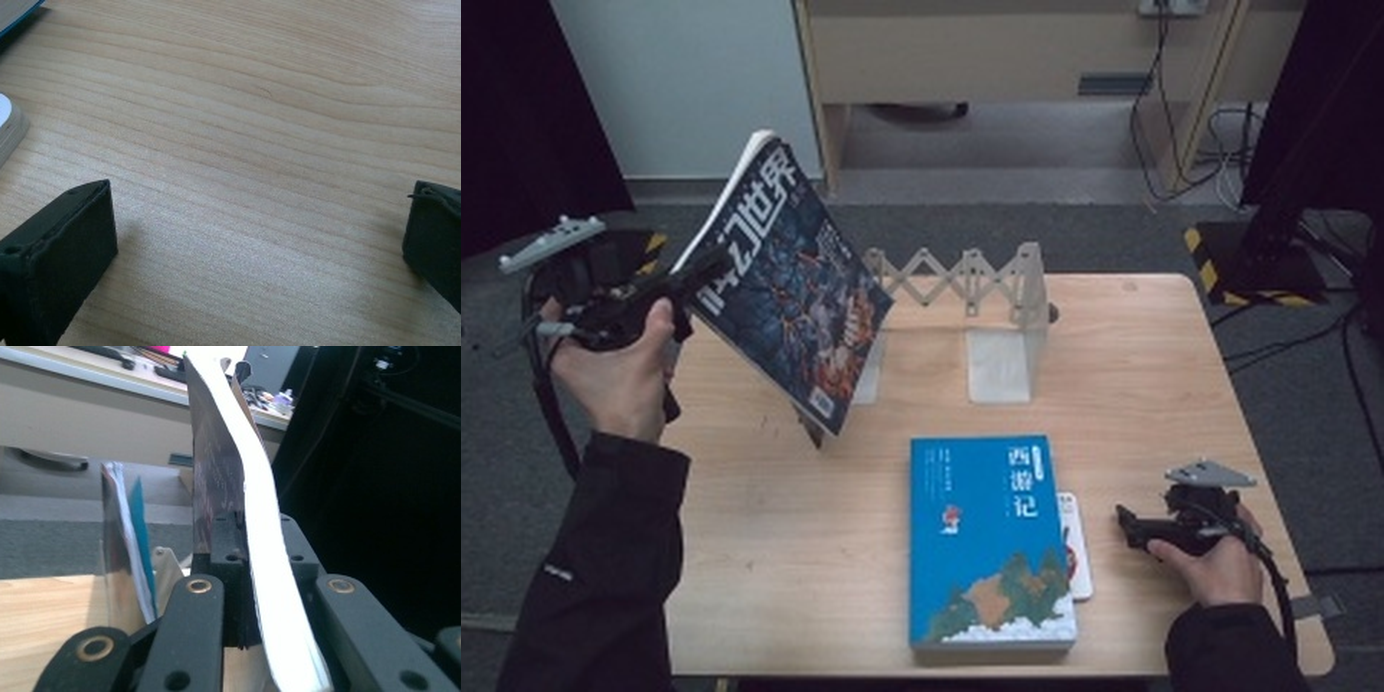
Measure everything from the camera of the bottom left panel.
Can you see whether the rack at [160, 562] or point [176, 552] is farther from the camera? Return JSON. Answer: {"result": "point [176, 552]"}
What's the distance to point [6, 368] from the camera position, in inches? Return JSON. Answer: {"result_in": 43.9}
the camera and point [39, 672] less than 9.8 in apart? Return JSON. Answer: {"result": false}
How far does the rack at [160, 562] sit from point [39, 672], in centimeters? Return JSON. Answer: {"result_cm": 19.8}
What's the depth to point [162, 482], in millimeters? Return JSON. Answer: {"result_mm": 2199}
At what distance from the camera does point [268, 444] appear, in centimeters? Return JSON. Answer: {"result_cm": 188.3}
